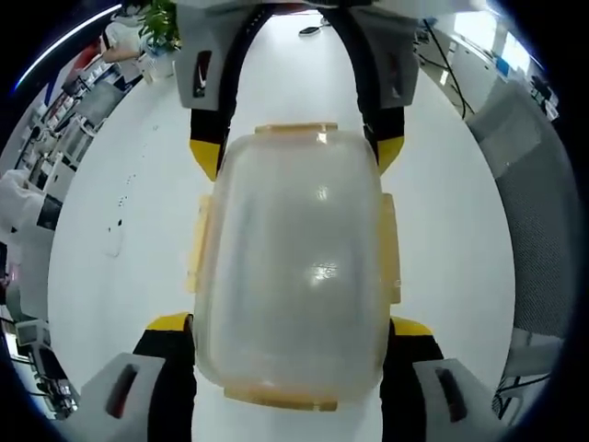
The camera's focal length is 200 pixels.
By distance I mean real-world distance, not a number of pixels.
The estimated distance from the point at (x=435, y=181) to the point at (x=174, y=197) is 32.0 cm.
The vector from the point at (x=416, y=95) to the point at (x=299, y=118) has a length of 23.3 cm.
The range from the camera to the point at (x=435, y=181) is 17.7 cm.
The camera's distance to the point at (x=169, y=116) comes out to 29.6 cm.
